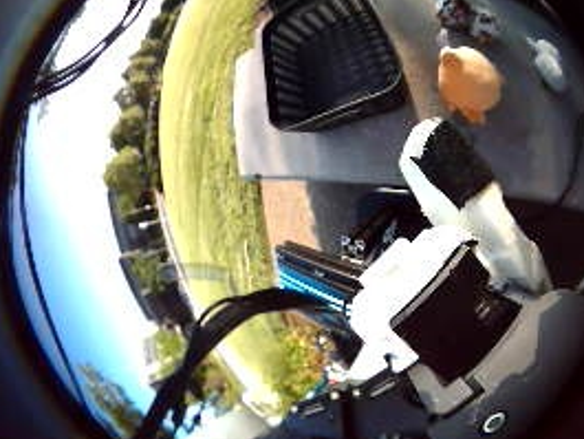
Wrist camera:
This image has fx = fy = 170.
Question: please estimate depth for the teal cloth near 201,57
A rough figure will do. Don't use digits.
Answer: not in this picture

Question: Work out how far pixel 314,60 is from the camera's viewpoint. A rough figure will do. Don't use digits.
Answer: thirty-six centimetres

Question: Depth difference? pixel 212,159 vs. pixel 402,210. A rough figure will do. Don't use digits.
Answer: one hundred eighty-five centimetres

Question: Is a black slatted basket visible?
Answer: yes

